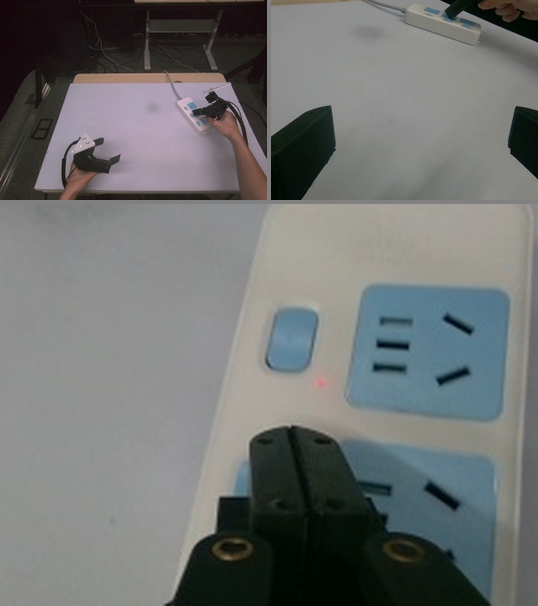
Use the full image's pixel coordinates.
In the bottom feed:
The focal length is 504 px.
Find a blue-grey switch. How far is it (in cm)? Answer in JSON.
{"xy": [294, 338], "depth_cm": 12.7}
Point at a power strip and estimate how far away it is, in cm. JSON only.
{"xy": [393, 292], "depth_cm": 12.4}
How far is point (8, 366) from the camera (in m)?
0.183
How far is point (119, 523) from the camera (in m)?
0.152
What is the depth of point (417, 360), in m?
0.117
